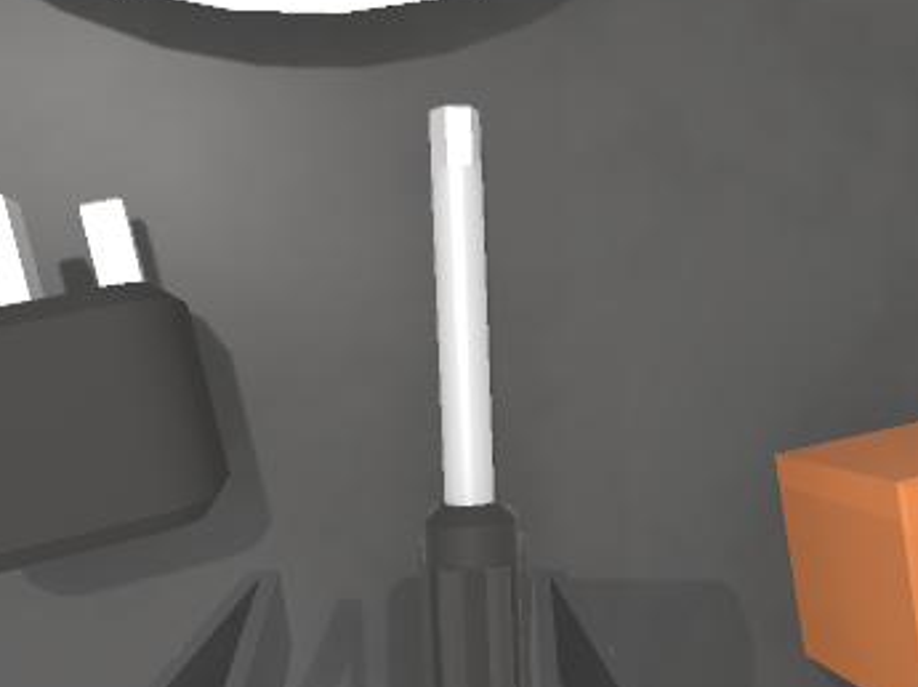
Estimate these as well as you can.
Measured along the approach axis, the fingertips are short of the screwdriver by 3.6 centimetres.
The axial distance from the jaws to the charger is 2.0 centimetres.
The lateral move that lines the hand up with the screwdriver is 0.6 centimetres right.
